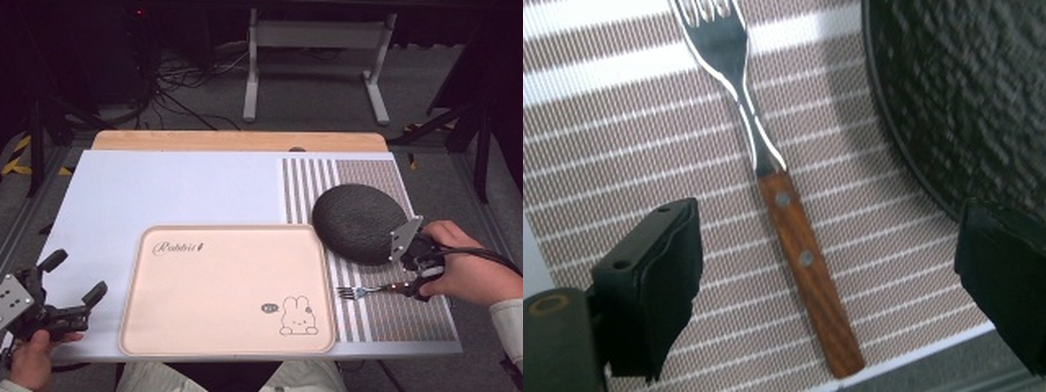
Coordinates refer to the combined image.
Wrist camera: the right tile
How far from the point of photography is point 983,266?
84 mm

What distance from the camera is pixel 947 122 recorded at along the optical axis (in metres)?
0.147

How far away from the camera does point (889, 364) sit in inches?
7.01

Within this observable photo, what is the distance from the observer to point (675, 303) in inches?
3.14

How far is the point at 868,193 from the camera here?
6.38 inches

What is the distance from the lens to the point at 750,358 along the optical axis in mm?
167

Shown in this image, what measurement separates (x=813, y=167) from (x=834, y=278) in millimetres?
53

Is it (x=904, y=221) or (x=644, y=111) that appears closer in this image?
(x=644, y=111)

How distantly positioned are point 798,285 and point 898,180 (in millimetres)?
66

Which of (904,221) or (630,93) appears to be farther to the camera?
(904,221)

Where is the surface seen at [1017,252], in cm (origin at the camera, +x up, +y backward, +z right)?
(-1.2, -7.2, 4.8)

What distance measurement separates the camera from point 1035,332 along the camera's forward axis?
67 millimetres

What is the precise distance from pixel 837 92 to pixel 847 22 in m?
0.029

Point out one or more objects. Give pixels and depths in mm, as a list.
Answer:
- wooden handle (808, 264): 156 mm

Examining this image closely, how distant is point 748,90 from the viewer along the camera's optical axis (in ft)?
0.484

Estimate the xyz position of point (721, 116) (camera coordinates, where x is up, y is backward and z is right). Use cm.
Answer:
(3.3, -14.8, -2.6)

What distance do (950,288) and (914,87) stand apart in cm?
10.2
